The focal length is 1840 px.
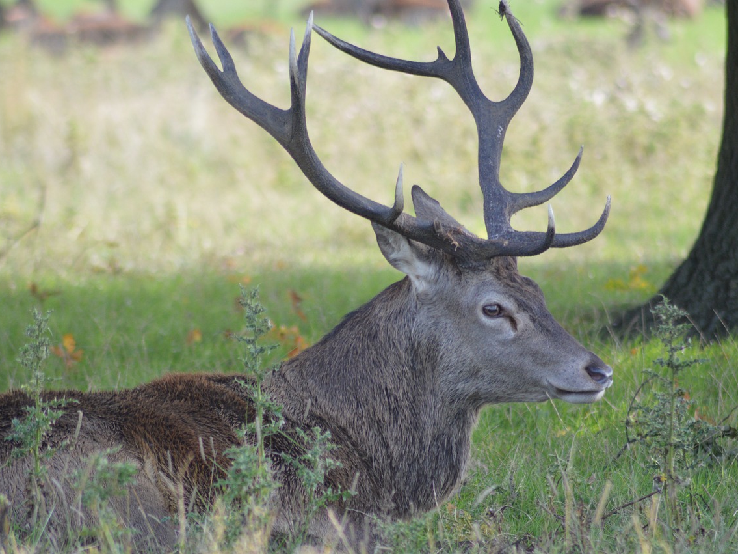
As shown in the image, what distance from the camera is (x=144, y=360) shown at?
35.5 ft

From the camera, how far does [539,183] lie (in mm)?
21306

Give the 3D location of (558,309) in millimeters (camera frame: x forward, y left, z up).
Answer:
(12467, -1287, -220)

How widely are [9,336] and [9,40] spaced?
22319mm

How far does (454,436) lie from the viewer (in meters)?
7.64

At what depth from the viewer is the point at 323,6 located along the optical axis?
53338mm

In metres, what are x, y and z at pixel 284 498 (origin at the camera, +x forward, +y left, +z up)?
(6.98, 0.32, -0.84)

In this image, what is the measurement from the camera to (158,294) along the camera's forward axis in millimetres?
14165

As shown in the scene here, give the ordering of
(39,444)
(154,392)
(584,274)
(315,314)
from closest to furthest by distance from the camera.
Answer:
(39,444) < (154,392) < (315,314) < (584,274)

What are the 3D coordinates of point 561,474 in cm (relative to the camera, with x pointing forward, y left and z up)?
(797, -83, -86)

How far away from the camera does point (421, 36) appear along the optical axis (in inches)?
1397

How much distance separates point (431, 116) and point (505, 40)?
1352 centimetres

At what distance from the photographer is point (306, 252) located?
696 inches

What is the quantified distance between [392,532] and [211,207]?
14.1 m

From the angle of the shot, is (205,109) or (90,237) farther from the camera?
(205,109)

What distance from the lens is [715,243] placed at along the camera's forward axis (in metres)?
10.9

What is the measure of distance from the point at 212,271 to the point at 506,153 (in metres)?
6.99

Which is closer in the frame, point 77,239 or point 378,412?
point 378,412

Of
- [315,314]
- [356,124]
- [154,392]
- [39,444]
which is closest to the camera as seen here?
[39,444]

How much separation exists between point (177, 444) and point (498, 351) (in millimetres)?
1427

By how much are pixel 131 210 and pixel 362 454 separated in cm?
1214

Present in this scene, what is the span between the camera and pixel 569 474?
7723mm

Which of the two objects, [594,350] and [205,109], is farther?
[205,109]
